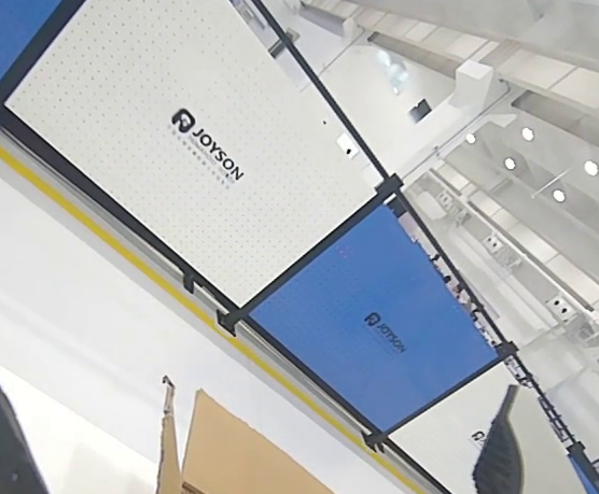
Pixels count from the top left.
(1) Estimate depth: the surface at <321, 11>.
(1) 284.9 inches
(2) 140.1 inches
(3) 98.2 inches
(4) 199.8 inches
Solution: (1)
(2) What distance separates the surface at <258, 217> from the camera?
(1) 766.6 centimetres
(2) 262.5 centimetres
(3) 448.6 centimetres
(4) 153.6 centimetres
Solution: (2)
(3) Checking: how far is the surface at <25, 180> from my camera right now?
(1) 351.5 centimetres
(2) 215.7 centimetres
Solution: (2)
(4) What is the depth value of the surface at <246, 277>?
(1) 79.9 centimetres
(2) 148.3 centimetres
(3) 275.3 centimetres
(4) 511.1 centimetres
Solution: (3)
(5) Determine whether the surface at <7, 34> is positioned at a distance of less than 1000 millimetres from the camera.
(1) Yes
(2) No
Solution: (2)
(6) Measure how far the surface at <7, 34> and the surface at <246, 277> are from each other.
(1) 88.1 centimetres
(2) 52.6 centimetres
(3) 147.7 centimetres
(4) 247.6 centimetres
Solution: (3)
